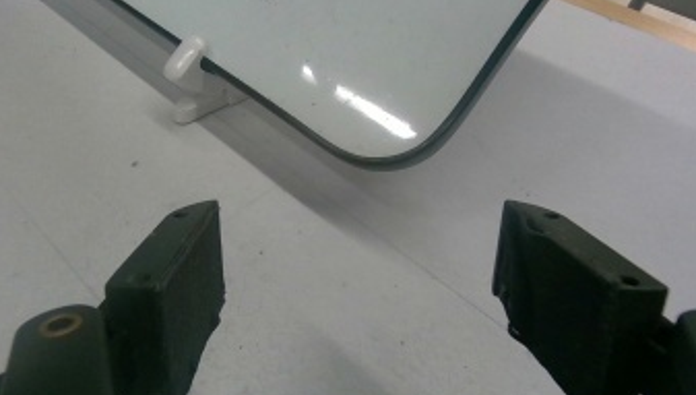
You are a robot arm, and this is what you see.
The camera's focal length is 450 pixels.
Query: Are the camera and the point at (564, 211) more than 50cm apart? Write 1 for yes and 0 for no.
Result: 0
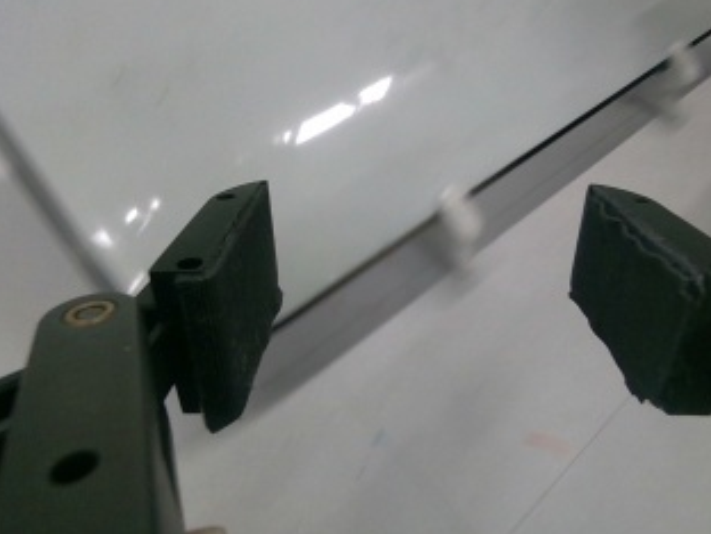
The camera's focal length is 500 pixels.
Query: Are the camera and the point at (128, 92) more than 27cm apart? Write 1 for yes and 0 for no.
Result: 0
